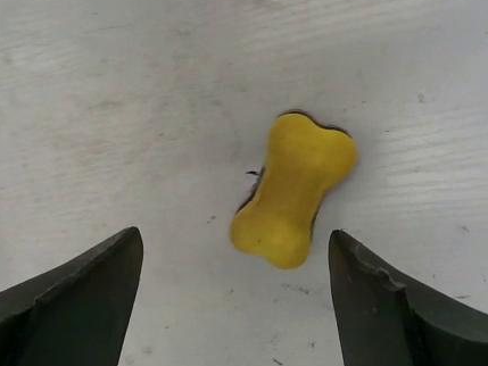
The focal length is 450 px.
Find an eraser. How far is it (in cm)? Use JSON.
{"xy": [294, 189], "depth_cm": 20.3}
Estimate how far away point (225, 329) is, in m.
0.26
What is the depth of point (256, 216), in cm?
21.1
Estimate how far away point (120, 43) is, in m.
0.21
